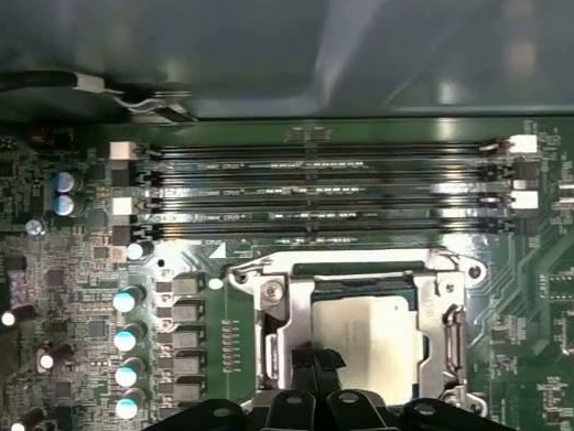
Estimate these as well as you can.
- range delta point (134, 152) minus point (25, 81): 0.043 m
- measured distance the cpu cover near (269, 334) to point (545, 364): 0.114 m
- spatial distance point (430, 314) to point (134, 152): 0.128 m
